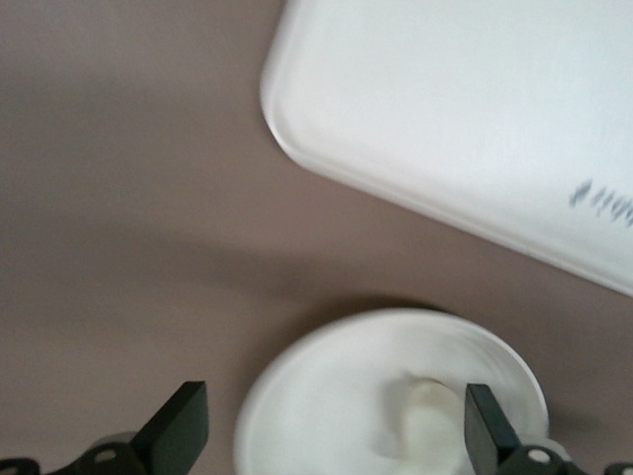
end effector tip to the plate @ x=315, y=419 distance	14.1 centimeters
approach-axis distance from the jaw tips to the tray @ x=483, y=116	9.3 centimeters
sideways and up-down gripper shift to the bun @ x=423, y=433	right by 5.2 centimeters / down by 8.2 centimeters
depth at the bun @ x=423, y=433	30.3 centimeters
the tray @ x=483, y=116 alignment move from the tool axis	right by 7.8 centimeters / up by 12.6 centimeters
